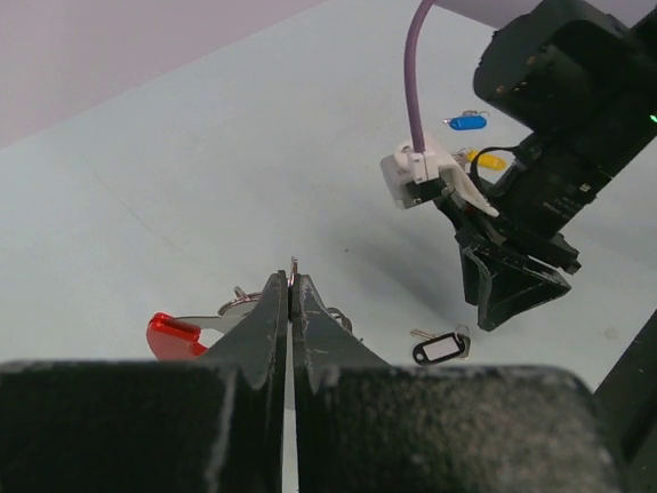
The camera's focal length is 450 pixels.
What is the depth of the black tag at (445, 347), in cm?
41.7
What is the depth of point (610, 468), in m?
0.030
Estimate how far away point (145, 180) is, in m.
0.573
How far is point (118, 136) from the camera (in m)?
0.629
